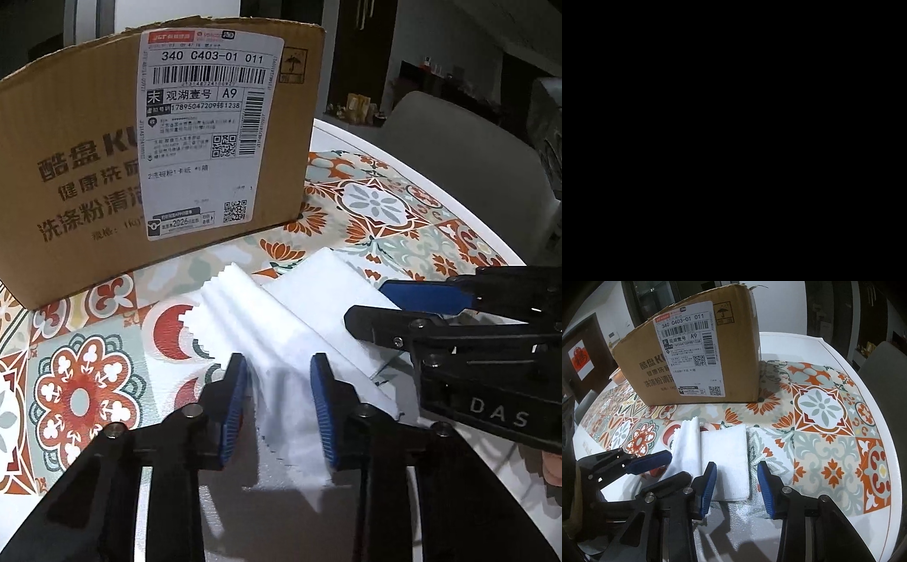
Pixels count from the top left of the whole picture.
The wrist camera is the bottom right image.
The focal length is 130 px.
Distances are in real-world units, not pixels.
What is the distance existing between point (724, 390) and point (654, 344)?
4.44 inches

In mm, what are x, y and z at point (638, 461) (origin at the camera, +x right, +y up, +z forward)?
(-103, -33, 110)

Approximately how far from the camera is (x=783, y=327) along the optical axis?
923mm

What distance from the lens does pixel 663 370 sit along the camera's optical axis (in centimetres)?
15.0

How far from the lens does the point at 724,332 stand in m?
0.104

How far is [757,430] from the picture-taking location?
0.155 m

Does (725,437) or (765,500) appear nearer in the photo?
(765,500)

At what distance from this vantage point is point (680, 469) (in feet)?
0.435

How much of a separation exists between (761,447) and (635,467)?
0.139m

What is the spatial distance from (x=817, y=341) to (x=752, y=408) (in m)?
0.451

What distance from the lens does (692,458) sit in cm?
13.6

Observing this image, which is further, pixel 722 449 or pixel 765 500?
pixel 722 449

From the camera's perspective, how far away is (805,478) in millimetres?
111

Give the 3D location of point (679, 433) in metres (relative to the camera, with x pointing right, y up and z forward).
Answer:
(-0.073, -0.004, 0.160)

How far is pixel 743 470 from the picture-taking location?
120 mm

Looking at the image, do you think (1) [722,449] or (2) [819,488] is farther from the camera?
(1) [722,449]

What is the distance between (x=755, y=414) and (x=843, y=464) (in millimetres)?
126
